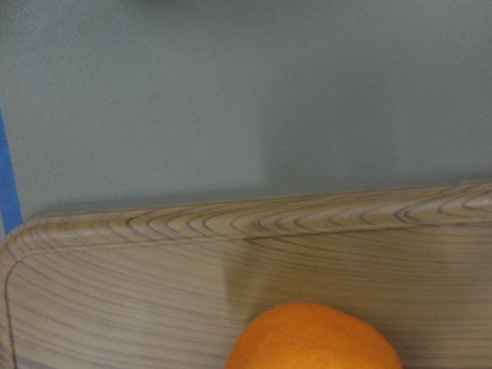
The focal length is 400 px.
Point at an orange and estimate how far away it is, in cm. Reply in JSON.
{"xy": [297, 335], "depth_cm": 13.4}
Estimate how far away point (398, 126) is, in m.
0.174
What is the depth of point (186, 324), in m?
0.169
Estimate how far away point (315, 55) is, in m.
0.175
